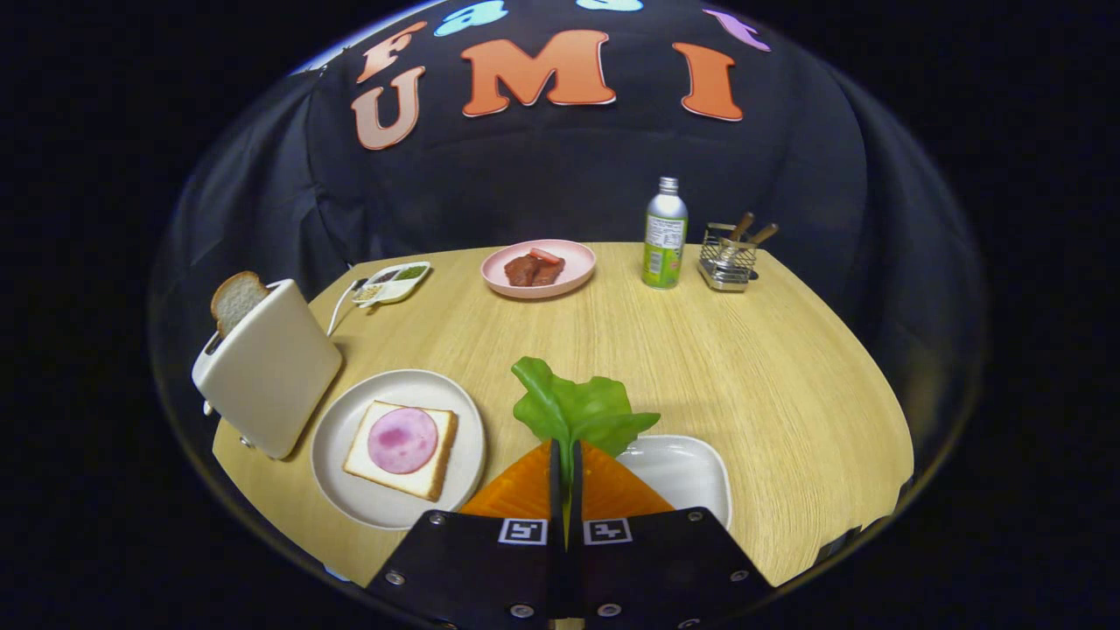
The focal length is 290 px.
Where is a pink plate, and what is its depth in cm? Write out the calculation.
Location: (577, 256)
Endpoints: (483, 277), (595, 261)
Apparent size = √((595 - 483)² + (277 - 261)²) = 113 px
Real size ≈ 20.9 cm
Depth = focal length · real size / apparent size = 290 · 20.9 / 113 = 53.6 cm
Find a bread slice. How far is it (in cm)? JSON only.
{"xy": [422, 482], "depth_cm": 18.2}
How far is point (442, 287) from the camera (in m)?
0.507
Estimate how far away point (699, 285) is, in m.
0.459
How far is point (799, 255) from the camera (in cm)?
58.2
